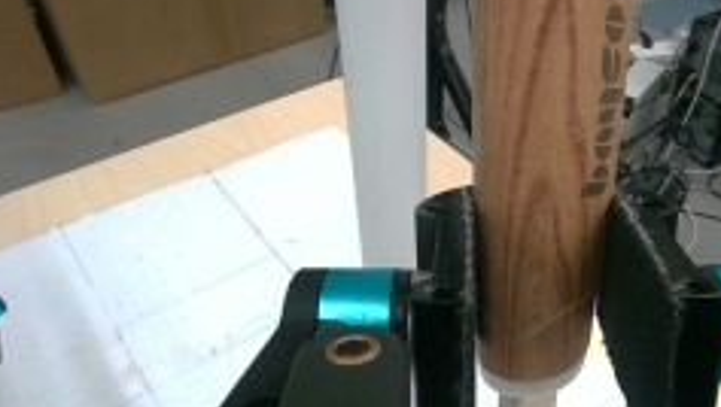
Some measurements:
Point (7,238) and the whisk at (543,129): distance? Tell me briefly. The vector from point (7,238) to the whisk at (543,129) has a length of 62 cm.
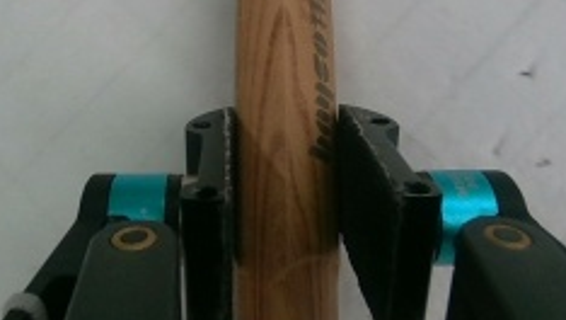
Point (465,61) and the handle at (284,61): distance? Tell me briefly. The vector from point (465,61) to the handle at (284,61) has a length of 5 cm.
